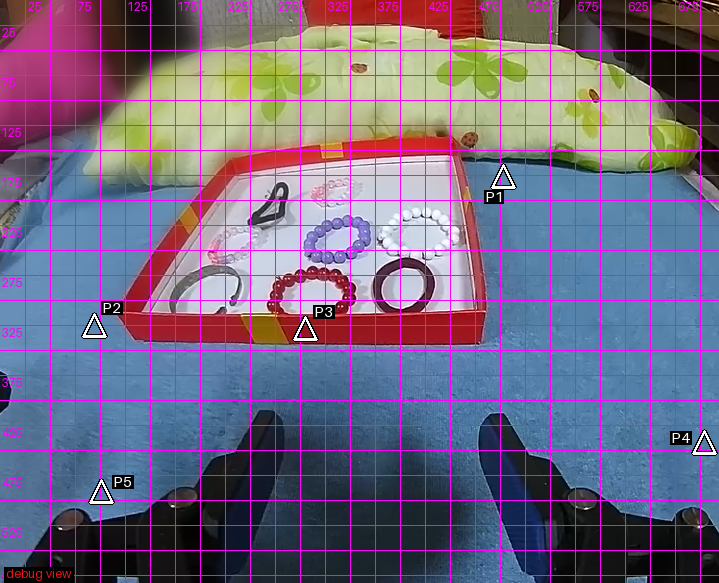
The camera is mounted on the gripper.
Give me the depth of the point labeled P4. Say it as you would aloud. Seven inches
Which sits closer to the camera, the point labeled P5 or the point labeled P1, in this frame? The point labeled P5
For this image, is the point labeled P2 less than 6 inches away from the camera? No
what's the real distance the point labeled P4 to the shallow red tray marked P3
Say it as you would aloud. Ten inches
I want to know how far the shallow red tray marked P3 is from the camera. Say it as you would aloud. Ten inches
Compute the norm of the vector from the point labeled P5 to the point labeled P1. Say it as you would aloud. Eighteen inches
